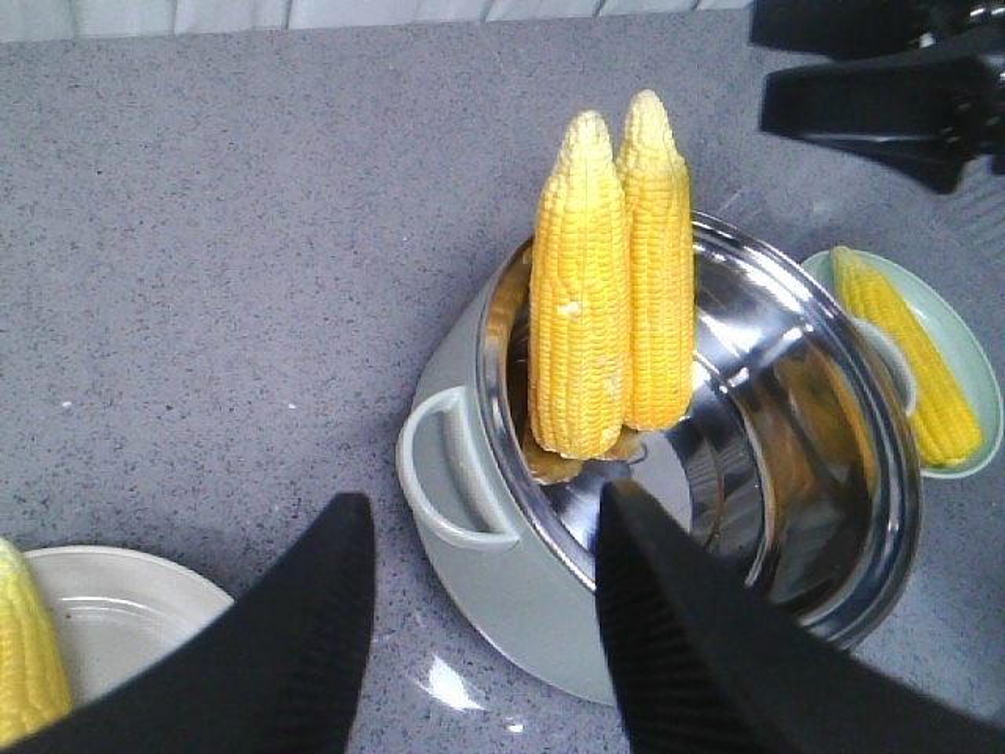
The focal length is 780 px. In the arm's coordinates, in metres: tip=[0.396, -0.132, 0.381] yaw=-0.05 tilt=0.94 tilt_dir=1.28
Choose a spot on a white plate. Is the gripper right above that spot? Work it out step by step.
White plate: pixel (123, 605)
Spot straight below the gripper: (265, 713)
Offset right in the picture ≈ -0.071 m
Offset up in the picture ≈ 0.040 m
Picture right, in the arm's axes = (cos(yaw), sin(yaw)) = (cos(-0.05), sin(-0.05)) = (0.999, -0.050)
Picture up, in the arm's axes = (-sin(yaw), cos(yaw)) = (0.050, 0.999)
Move = offset right × picture right + offset up × picture up = -0.071 × (0.999, -0.050) + 0.040 × (0.050, 0.999) = (-0.069, 0.044) m
New position = tip + move = (0.396, -0.132) + (-0.069, 0.044) = (0.327, -0.088) m
Length of the move = √((-0.069)² + 0.044²) = 0.082 m
Lined up (within 0.02 m)? 0.082 ≥ 0.02, so no
